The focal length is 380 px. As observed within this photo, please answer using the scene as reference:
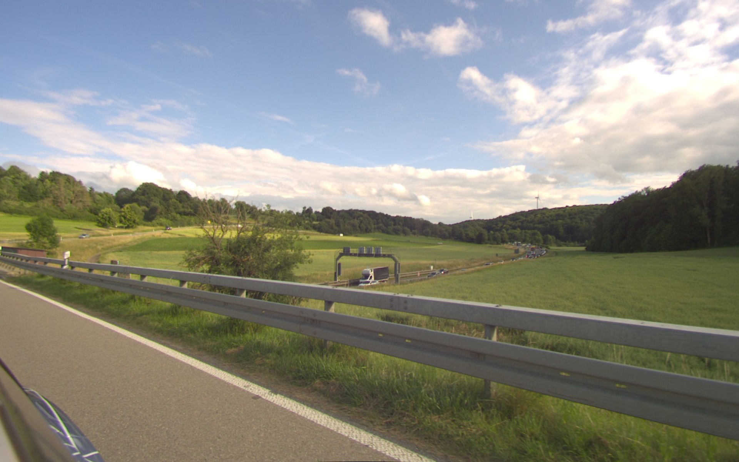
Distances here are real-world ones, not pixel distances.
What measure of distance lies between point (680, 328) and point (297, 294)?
27.9 meters

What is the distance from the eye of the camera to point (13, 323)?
357 inches

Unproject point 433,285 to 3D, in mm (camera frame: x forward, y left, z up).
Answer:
(61063, -11157, -8627)

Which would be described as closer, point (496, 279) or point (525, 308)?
point (525, 308)

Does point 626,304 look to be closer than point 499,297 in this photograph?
Yes

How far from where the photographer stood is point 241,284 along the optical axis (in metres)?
22.0

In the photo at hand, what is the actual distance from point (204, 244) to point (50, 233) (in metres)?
71.3

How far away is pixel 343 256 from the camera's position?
7282 centimetres

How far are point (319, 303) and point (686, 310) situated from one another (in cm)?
3465

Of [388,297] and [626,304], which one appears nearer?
[626,304]

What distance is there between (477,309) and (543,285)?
79.7 ft

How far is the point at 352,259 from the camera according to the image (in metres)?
70.5

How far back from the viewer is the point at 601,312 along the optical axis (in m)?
36.0

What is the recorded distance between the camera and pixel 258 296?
2066 centimetres

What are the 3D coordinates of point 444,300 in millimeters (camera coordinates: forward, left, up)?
(45355, -9543, -8064)

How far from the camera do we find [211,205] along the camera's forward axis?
2288 cm

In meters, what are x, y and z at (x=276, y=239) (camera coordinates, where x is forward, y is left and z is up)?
(22.95, 5.23, -0.56)

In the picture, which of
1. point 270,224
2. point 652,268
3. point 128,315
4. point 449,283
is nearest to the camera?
point 128,315

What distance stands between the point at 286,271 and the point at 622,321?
92.5ft

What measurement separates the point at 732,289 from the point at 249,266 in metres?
56.8

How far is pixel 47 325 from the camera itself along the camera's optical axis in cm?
880

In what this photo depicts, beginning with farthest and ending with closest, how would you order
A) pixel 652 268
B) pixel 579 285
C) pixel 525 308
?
pixel 652 268, pixel 579 285, pixel 525 308

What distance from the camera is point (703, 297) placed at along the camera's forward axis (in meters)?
41.5
